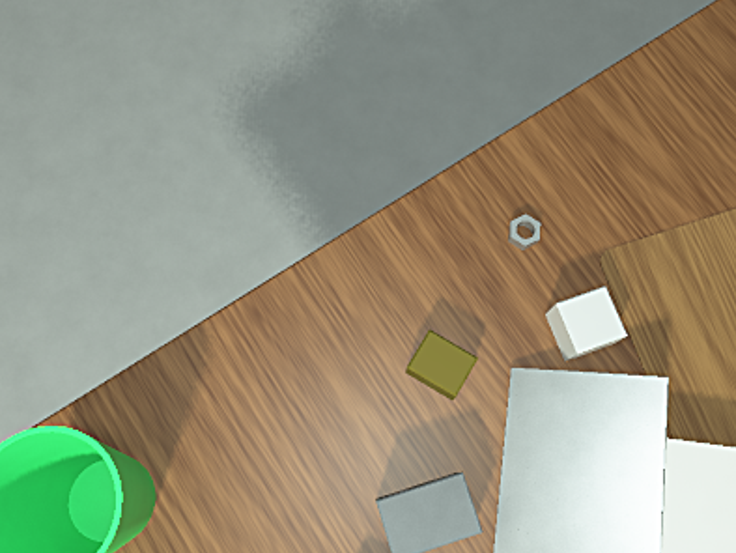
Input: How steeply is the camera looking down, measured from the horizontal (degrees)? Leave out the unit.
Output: 74
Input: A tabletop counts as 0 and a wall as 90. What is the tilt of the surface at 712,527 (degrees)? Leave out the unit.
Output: 0
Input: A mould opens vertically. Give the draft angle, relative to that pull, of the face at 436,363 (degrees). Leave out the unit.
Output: 90
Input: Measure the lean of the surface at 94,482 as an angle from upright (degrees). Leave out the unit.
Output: 90
